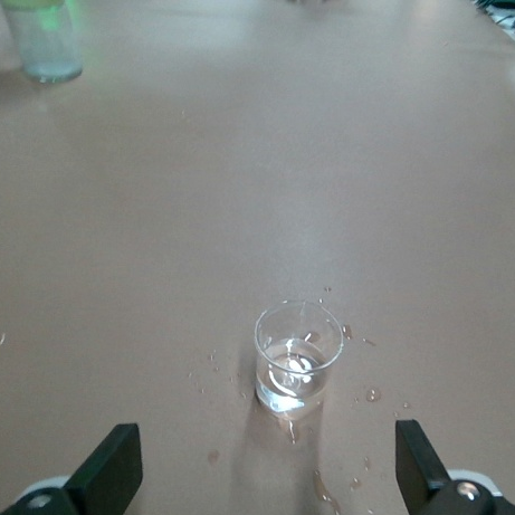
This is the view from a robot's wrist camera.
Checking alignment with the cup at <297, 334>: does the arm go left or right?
Right
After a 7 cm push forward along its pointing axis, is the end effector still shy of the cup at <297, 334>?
Yes
